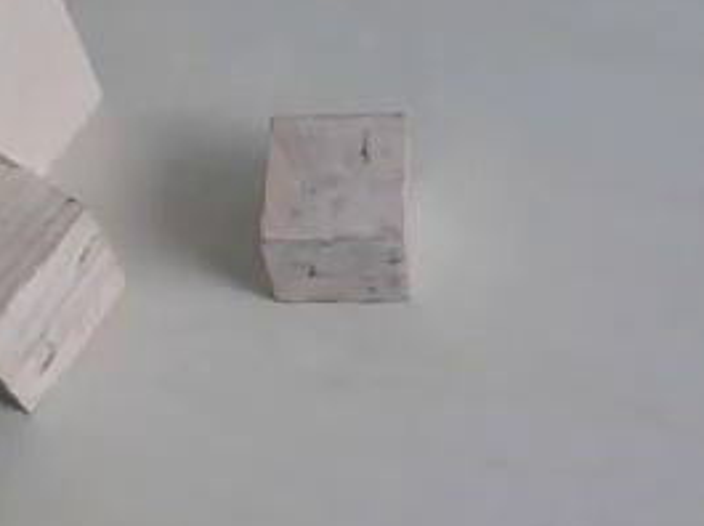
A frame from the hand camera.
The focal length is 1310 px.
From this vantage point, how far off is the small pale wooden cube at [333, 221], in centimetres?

about 35.3 centimetres

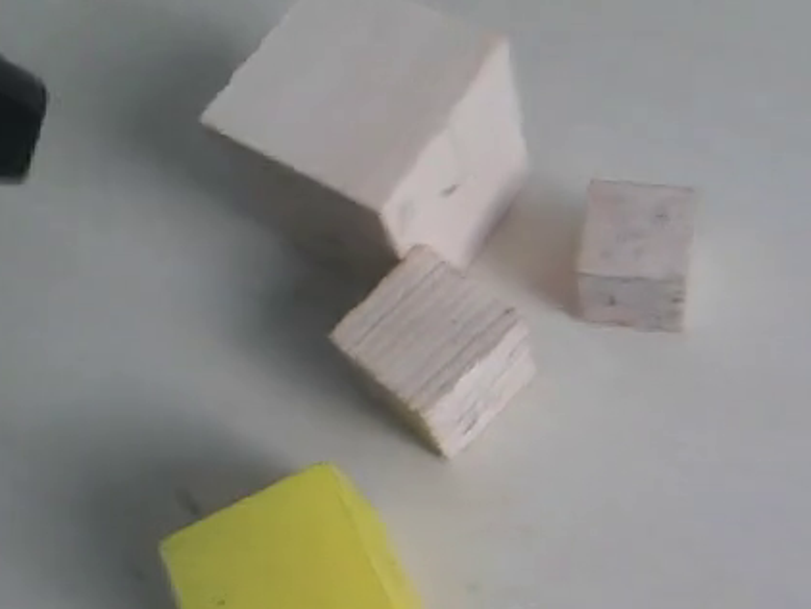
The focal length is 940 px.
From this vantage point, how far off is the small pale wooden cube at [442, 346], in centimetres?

about 32.2 centimetres

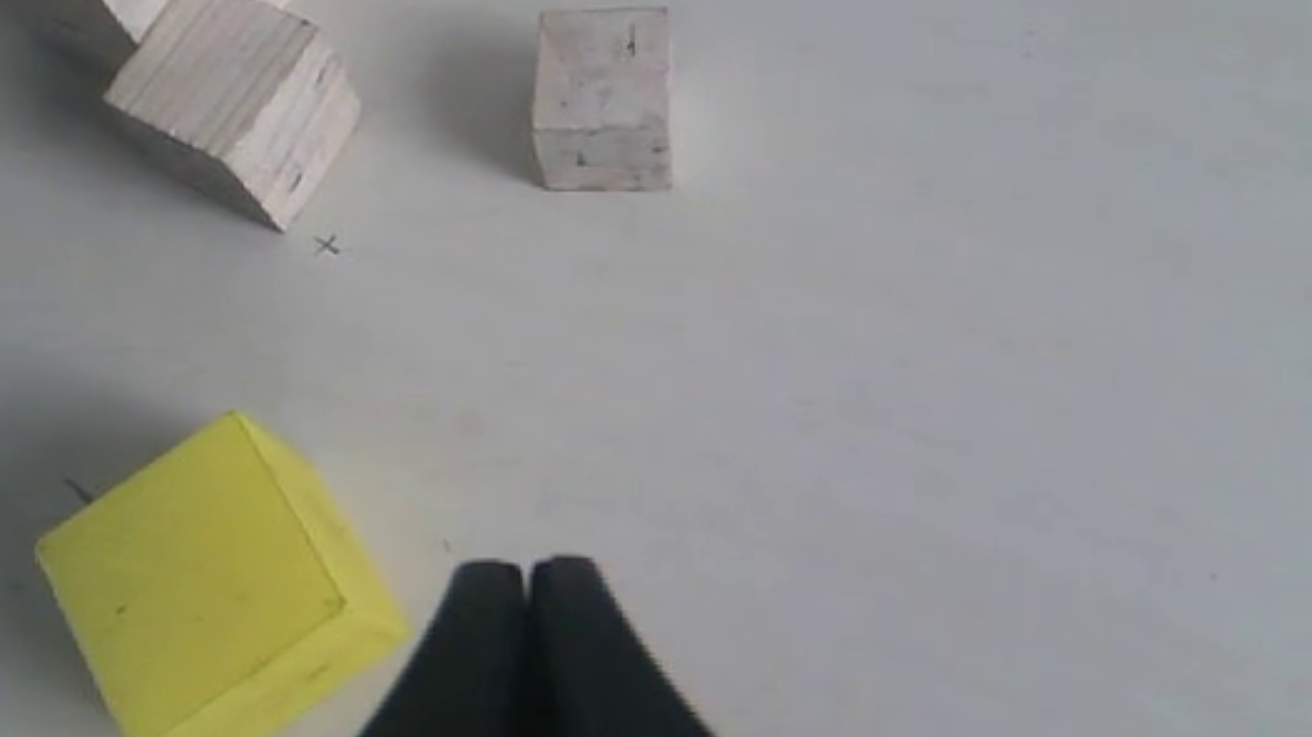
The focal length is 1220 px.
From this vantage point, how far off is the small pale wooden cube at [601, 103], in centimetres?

about 34.8 centimetres

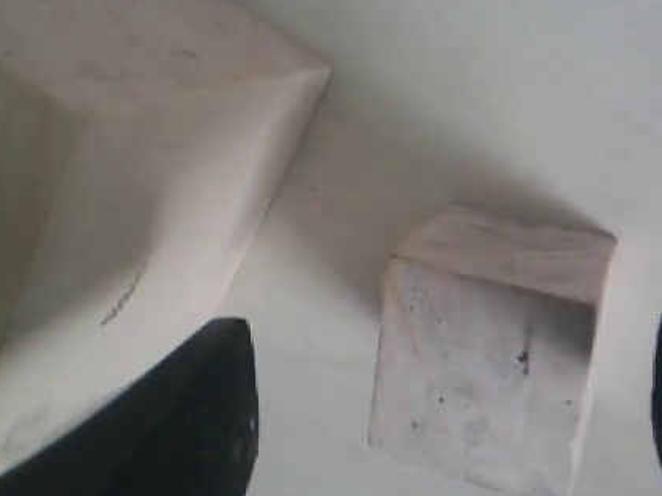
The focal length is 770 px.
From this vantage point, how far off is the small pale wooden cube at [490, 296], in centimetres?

about 13.5 centimetres

